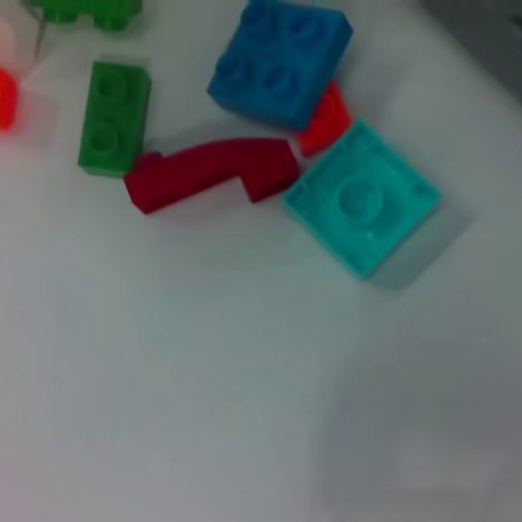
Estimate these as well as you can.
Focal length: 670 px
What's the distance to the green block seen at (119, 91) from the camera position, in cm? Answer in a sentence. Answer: The green block seen at (119, 91) appears at a camera distance of 20.1 centimetres.
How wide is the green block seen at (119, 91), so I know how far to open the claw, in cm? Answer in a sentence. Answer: The true width of the green block seen at (119, 91) is 1.7 centimetres.
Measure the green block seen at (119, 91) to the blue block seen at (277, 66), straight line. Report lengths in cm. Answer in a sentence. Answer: The green block seen at (119, 91) and the blue block seen at (277, 66) sit about 4.8 centimetres from each other.
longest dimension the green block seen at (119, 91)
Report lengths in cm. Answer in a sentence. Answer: Measured end to end, the green block seen at (119, 91) is approximately 3.4 centimetres.
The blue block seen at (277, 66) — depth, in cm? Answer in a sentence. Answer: The estimated depth of the blue block seen at (277, 66) from the camera is 19.1 centimetres.
